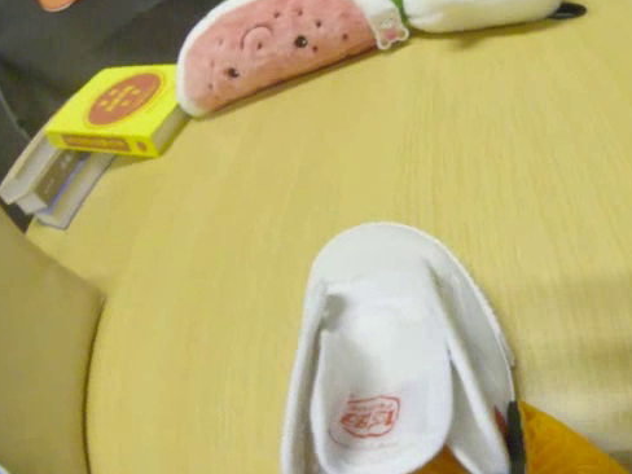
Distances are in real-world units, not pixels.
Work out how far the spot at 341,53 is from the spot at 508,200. 31.1 cm.
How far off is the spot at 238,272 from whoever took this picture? 29.9 cm.
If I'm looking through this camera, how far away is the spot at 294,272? 26.9 cm.
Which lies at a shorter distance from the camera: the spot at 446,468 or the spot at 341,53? The spot at 446,468.
